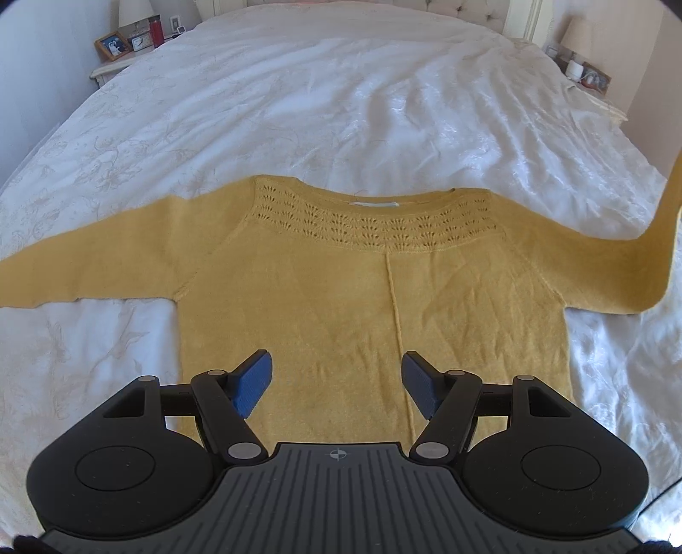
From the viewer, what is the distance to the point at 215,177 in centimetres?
40.1

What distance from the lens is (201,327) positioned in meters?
0.293

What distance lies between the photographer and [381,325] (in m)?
0.302

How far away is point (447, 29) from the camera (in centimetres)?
90.6

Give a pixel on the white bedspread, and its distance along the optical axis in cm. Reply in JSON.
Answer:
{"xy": [341, 106], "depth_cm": 52.4}

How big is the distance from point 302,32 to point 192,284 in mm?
942

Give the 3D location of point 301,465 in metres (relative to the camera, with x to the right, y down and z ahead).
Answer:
(-0.007, 0.037, 0.056)

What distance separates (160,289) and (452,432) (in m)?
0.329

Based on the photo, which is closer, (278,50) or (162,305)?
(162,305)

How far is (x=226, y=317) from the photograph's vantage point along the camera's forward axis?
30.0 cm

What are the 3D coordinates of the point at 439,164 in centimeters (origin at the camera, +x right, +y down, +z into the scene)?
(15.4, -18.0, 43.6)

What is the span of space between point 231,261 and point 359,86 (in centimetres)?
50.3

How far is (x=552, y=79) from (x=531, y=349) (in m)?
1.073

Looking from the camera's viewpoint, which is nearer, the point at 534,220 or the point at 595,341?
the point at 595,341

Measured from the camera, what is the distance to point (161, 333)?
0.936ft

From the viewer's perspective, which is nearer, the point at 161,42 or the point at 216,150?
the point at 216,150

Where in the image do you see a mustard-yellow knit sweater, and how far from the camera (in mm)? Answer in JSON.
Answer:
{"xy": [350, 298], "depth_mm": 316}

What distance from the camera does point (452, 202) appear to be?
394 millimetres

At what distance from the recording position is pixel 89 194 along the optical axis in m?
0.382
